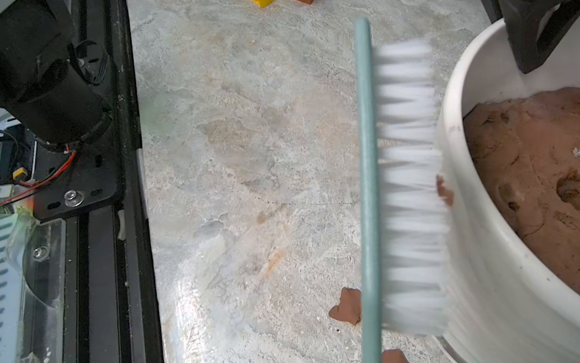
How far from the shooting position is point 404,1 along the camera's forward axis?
0.460 m

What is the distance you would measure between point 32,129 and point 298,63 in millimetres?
259

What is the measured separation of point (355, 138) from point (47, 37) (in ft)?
0.874

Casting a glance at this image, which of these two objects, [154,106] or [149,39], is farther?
[149,39]

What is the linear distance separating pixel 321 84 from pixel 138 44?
0.229 meters

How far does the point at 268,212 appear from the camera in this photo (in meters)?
0.319

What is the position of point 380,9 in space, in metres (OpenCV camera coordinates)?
(0.126, -0.219, 0.457)

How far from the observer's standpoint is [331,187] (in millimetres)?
324

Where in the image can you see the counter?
[240, 164]

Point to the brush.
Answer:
(406,185)

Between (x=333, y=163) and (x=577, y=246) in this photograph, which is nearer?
(x=577, y=246)

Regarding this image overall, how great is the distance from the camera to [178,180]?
352 millimetres

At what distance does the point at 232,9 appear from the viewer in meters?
0.478

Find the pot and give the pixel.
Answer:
(527,320)

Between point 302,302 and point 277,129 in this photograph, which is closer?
point 302,302

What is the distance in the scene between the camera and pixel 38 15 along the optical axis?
12.24 inches

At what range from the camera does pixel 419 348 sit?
0.778 ft

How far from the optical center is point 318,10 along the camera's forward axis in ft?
1.515

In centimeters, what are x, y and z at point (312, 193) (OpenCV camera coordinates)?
(2.3, 1.1, 32.3)

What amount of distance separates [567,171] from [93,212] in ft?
1.240
